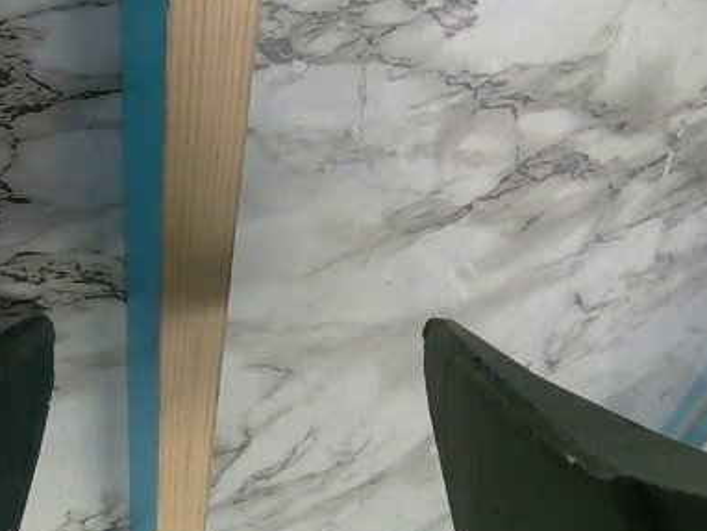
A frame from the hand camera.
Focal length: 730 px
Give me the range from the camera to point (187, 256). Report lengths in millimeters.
141

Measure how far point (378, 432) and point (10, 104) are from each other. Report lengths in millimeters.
177

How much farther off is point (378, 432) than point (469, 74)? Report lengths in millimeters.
88

